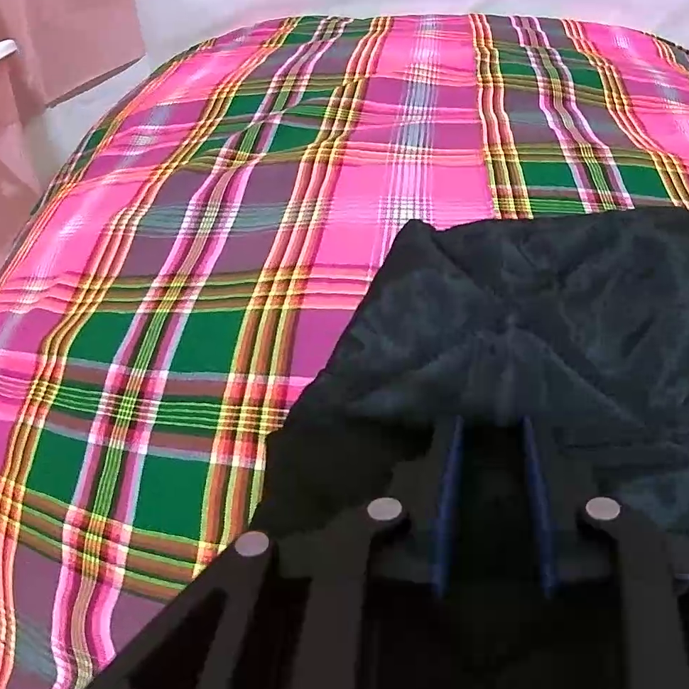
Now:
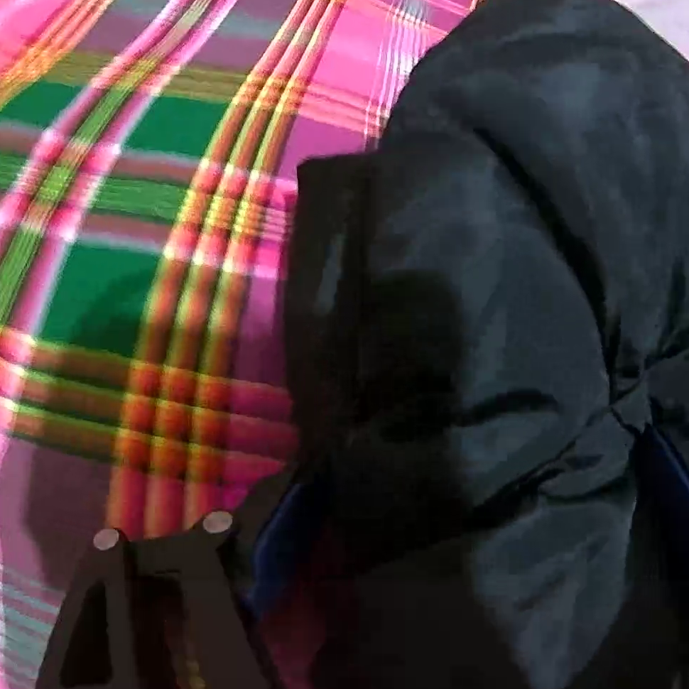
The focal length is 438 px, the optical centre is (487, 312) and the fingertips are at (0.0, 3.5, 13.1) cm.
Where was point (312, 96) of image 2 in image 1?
[314, 283]
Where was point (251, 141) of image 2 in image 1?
[266, 345]
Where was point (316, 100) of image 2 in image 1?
[318, 286]
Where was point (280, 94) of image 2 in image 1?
[287, 288]
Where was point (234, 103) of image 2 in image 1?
[249, 309]
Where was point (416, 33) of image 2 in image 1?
[418, 165]
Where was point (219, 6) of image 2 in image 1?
[229, 203]
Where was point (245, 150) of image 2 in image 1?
[262, 356]
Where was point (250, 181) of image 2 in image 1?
[268, 386]
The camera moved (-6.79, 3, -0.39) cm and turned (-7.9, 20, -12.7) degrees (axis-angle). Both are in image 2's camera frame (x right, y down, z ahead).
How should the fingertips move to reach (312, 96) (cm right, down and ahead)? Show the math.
In image 1: (314, 283)
Lens distortion: too large to triangulate
Depth ≈ 17.2 cm
Right of the camera ≈ -8.1 cm
Down from the camera ≈ -9.9 cm
From the fingertips = (right, down, depth) − fingertips = (-8.1, -9.9, 17.2) − (0.0, 3.5, 13.1) = (-8.1, -13.4, 4.1) cm
Is that point where the fingertips would close? no
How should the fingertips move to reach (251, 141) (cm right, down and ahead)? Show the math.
In image 1: (266, 345)
Lens distortion: large, but it has little effect on this depth
With the camera's turn undone = (266, 345) rotated by (7.9, -20, 12.7) degrees = (24, 199)
Parallax in x = 24 − 251 = -227 px
Pixels from centre = 24 − 487 = -463 px
Depth = (focal length × move right − pixels from centre × move ahead) / parallax = (438 × (-6.79) − (-463) × (-0.39)) / (-227) = (-2974.02 − 180.57) / (-227) = -3154.59 / (-227) = 13.9 cm
Right of the camera ≈ -8.9 cm
Down from the camera ≈ -6.5 cm
From the fingertips = (right, down, depth) − fingertips = (-8.9, -6.5, 13.9) − (0.0, 3.5, 13.1) = (-8.9, -10.0, 0.8) cm
Is that point where the fingertips would close? no
